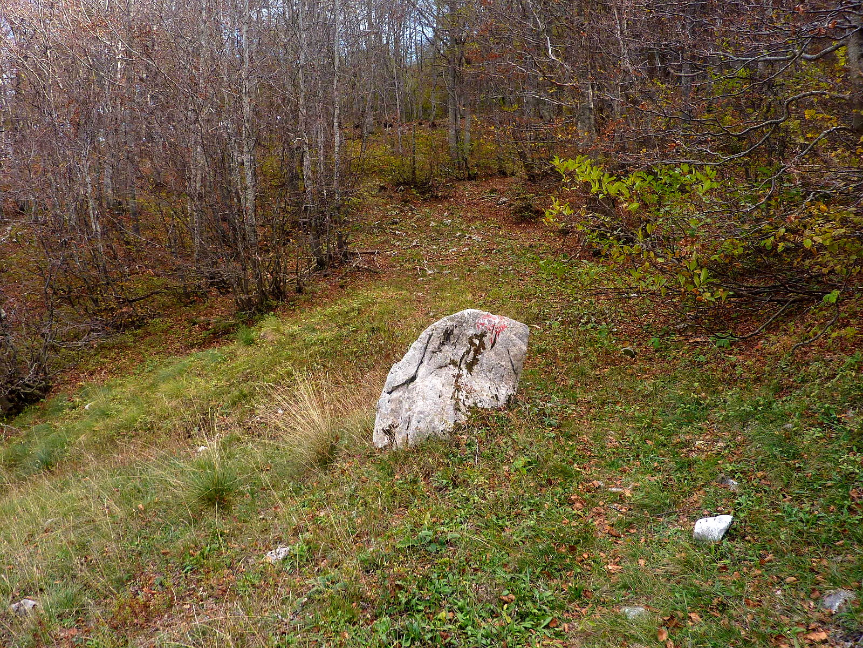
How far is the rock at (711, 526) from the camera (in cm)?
298.0
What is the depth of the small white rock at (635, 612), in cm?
240.0
